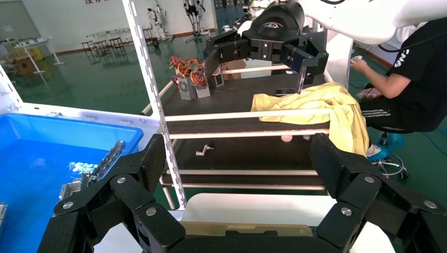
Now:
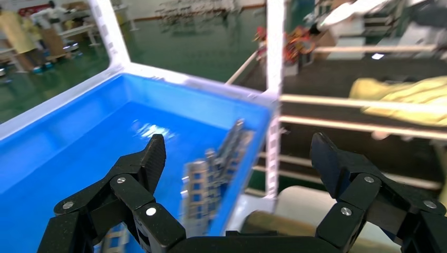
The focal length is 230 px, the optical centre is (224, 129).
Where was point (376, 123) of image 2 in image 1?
[270, 129]
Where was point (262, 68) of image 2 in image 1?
[181, 92]
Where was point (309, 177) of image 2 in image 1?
[231, 185]
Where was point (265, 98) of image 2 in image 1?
[151, 120]
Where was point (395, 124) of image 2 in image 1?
[283, 127]
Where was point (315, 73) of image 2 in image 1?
[226, 92]
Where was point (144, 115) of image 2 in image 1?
[32, 150]
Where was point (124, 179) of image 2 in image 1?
on the gripper
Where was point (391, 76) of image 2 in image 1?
[284, 89]
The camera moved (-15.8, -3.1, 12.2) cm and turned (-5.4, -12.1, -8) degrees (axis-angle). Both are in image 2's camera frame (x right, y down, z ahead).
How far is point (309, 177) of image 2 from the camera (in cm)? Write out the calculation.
Match in image 1: (231, 185)
Lens distortion: small
With the camera's turn undone = (231, 185) rotated by (5.4, 12.1, 8) degrees = (273, 167)
Disparity in x = 273 - 309 = -36 px
Pixels from centre = 273 - 224 = 49 px
Depth = (focal length * move right - pixels from centre * move ahead) / disparity = (230 * (-15.8) - 49 * 12.2) / (-36) = (-3634 - 597.8) / (-36) = -4231.8 / (-36) = 117.6 cm
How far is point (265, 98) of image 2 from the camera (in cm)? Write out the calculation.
Match in image 1: (151, 120)
Lens distortion: small
With the camera's turn undone = (151, 120) rotated by (5.4, 12.1, 8) degrees = (205, 93)
Disparity in x = 205 - 265 = -60 px
Pixels from centre = 205 - 224 = -19 px
Depth = (focal length * move right - pixels from centre * move ahead) / disparity = (230 * (-15.8) - (-19) * 12.2) / (-60) = (-3634 - (-231.8)) / (-60) = -3402.2 / (-60) = 56.7 cm
